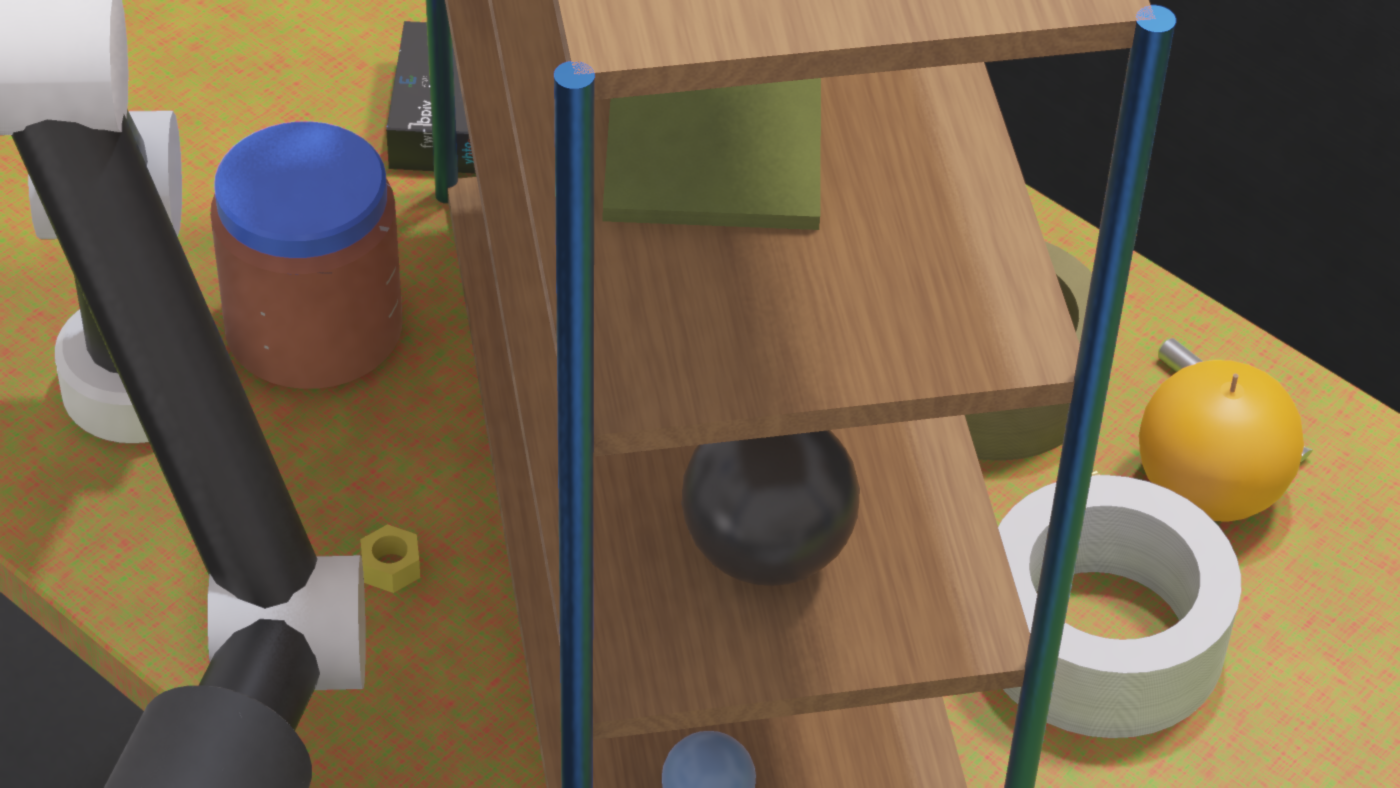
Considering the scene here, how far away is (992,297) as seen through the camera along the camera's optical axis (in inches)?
43.70

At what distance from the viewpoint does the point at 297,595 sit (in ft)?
4.237

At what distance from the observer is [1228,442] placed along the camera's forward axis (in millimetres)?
1436

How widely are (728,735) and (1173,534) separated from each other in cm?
23.0

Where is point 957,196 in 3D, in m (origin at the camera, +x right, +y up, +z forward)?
(0.093, 0.071, 1.143)

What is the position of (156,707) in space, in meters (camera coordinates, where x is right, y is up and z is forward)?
(-0.213, -0.123, 1.242)

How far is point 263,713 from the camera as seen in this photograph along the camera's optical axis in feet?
4.057

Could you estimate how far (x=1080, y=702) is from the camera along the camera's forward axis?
4.547 ft

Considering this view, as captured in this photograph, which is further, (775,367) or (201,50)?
(201,50)

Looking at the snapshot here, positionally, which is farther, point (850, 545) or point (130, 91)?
point (130, 91)

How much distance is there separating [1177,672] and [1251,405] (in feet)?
0.464

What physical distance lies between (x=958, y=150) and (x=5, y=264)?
0.606 m

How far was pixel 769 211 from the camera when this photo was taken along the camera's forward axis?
1.126 meters

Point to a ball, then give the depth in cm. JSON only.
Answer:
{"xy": [771, 505], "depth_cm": 118.2}

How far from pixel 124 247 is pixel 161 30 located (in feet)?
1.592

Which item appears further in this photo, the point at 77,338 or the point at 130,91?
the point at 130,91

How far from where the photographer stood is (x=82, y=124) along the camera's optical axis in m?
1.215

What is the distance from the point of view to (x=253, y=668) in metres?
1.268
